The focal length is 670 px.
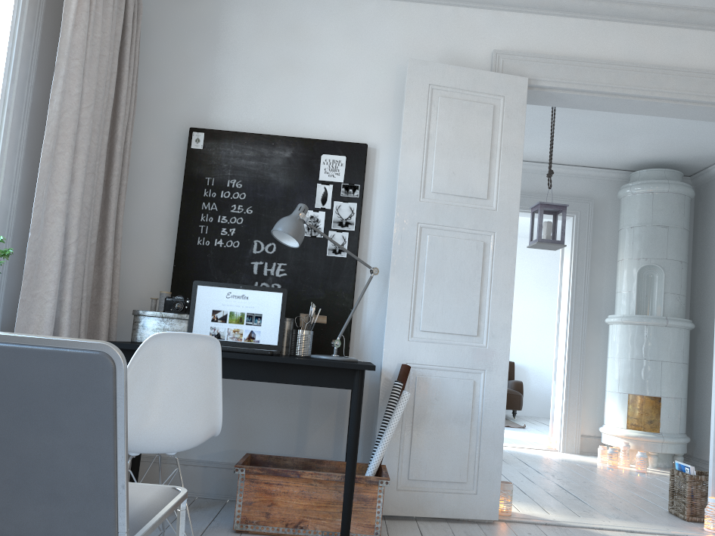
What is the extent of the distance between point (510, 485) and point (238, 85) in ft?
8.53

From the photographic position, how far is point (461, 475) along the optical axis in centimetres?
334

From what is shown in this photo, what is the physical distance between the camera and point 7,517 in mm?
1158

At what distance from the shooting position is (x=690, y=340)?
21.5 ft

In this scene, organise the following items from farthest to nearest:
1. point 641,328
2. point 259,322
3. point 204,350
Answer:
point 641,328
point 259,322
point 204,350

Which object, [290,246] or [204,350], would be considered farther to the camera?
[290,246]

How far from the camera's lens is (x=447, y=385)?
3.38m

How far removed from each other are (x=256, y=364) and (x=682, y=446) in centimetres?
468

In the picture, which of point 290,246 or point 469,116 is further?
point 469,116

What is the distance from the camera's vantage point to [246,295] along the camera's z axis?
3.16m

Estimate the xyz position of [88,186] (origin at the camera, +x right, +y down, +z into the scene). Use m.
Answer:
(-1.20, -0.36, 3.02)

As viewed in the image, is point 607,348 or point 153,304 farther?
point 607,348

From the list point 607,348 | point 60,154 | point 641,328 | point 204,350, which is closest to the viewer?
point 204,350

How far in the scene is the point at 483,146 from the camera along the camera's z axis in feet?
11.6

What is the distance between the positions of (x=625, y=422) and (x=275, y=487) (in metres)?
4.20

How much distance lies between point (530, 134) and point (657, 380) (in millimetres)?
2452

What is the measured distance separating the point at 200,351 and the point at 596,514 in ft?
8.80

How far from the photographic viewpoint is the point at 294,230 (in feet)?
9.96

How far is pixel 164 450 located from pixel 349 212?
1.68 metres

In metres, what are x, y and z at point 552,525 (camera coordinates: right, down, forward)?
(1.01, 1.34, 3.43)

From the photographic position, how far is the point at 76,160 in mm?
2879

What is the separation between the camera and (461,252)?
3.46m

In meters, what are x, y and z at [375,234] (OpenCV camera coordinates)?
(0.10, -0.18, 3.59)
